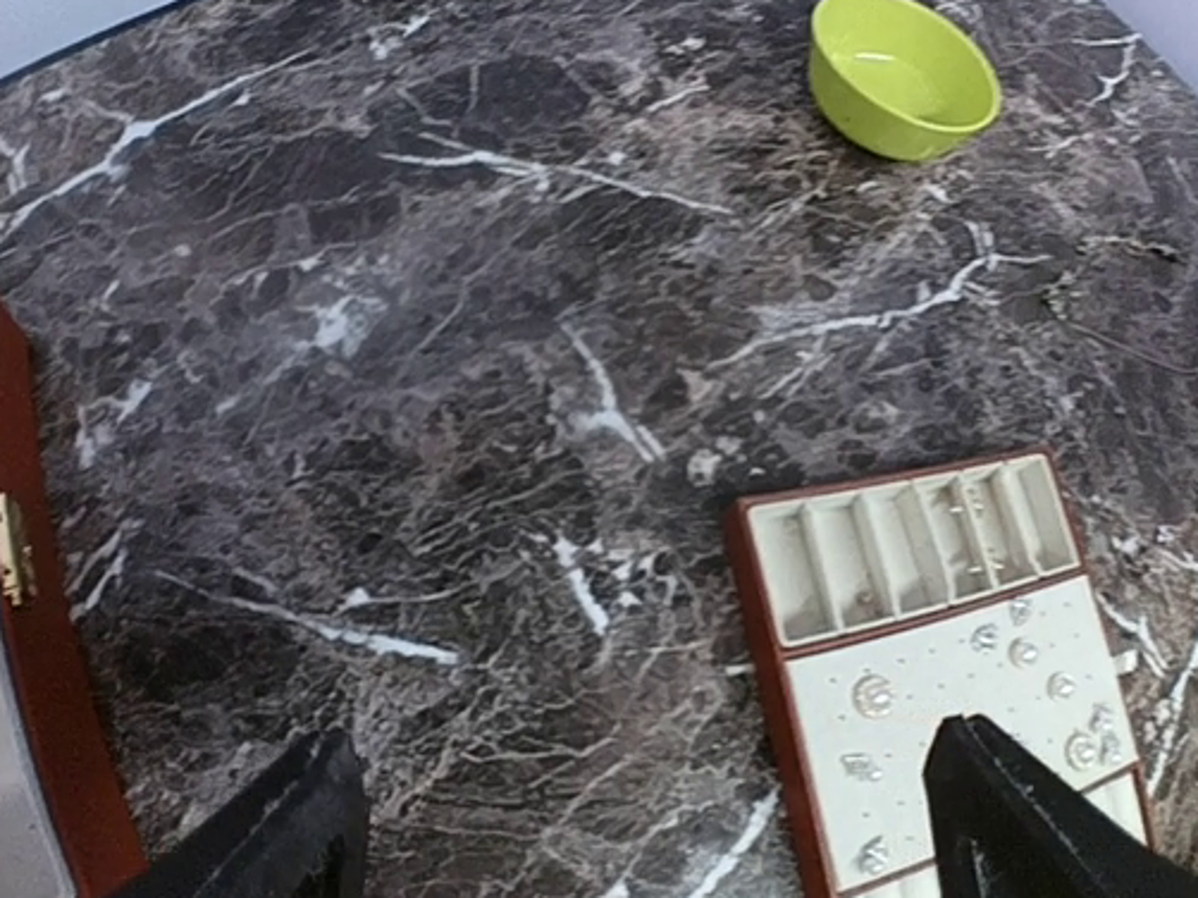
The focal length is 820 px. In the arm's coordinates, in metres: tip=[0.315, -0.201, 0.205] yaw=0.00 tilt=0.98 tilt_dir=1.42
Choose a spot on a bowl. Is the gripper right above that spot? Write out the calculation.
Bowl: pixel (903, 80)
Spot straight below the gripper: (525, 784)
Offset right in the image ≈ 0.199 m
Offset up in the image ≈ 0.366 m
Image right, in the arm's axes = (cos(yaw), sin(yaw)) = (cos(0.00), sin(0.00)) = (1.000, 0.000)
Image up, in the arm's axes = (-sin(yaw), cos(yaw)) = (0.000, 1.000)
Move = offset right × image right + offset up × image up = 0.199 × (1.000, 0.000) + 0.366 × (0.000, 1.000) = (0.199, 0.366) m
Goal = tip + move = (0.315, -0.201) + (0.199, 0.366) = (0.514, 0.165) m
Distance to move = √(0.199² + 0.366²) = 0.417 m
Lined up (within 0.02 m)? 0.417 ≥ 0.02, so no
